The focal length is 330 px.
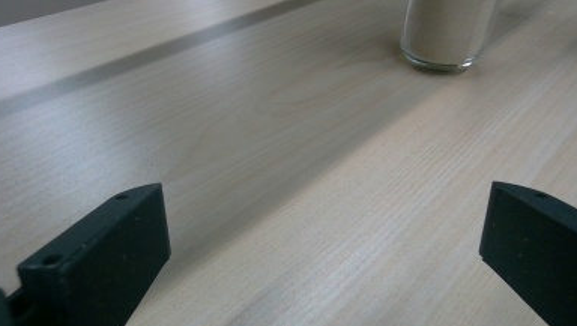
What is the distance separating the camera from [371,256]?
163 mm

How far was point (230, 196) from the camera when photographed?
0.644 ft

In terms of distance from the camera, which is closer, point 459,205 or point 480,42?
point 459,205

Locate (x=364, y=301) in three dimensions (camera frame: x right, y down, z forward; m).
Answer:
(0.035, 0.063, 0.146)

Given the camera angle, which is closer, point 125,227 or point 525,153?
point 125,227

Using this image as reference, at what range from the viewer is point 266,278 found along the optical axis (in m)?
0.156

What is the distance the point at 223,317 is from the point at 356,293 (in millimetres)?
61

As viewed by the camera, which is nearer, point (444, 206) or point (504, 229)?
point (504, 229)

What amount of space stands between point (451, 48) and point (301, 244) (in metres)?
0.227

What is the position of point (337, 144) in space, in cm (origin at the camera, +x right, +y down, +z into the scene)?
(3.4, -1.2, 22.6)

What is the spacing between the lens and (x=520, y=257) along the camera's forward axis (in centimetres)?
7.3

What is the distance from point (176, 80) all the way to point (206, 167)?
0.125m

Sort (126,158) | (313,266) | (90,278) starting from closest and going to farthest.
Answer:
1. (90,278)
2. (313,266)
3. (126,158)

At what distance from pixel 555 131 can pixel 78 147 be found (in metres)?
0.332

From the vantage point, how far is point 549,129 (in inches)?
8.66

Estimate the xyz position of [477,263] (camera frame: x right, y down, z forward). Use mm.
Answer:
(93, 50, 157)

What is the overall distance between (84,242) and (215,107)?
212 mm

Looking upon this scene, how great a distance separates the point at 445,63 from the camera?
287 mm

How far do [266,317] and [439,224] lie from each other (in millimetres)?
104

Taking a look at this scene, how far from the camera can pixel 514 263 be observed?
2.94 inches

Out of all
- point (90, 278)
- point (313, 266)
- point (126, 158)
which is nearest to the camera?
point (90, 278)

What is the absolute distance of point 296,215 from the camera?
184 mm

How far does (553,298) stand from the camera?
0.066m
